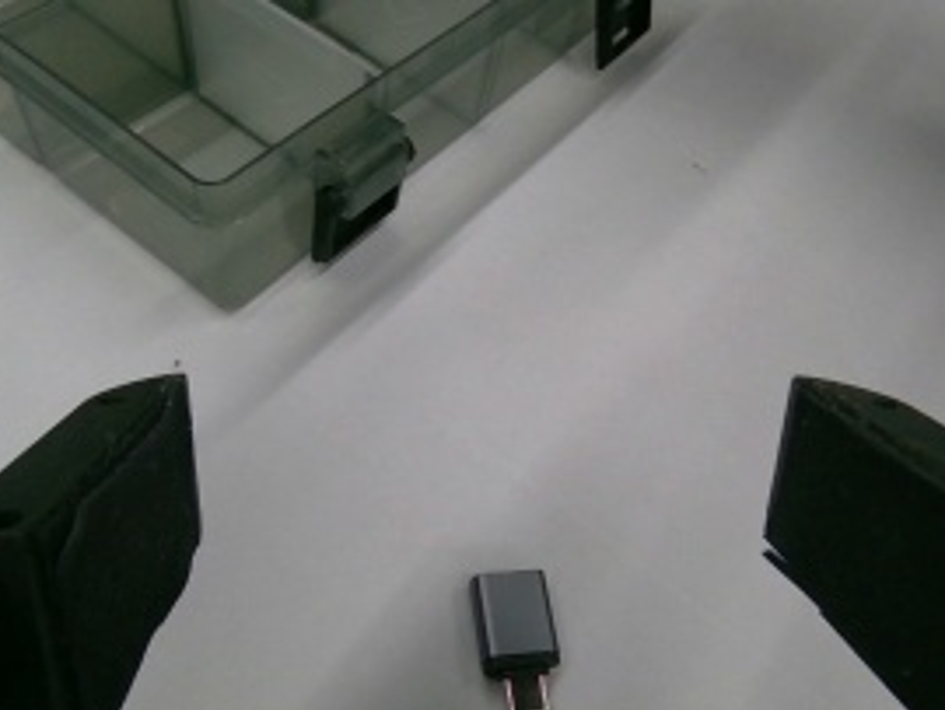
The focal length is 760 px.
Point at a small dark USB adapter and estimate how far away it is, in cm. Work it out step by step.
Location: (512, 599)
Opposite edges: (482, 648), (555, 637)
Span in pixels = sqrt((555 - 482)**2 + (648 - 637)**2) = 74 px
Real span ~ 1.4 cm
Depth = focal length * real span / span in pixels = 760 * 1.4 / 74 = 14.4 cm
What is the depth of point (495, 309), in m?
0.188
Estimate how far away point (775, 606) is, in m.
0.159
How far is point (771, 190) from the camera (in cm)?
22.5
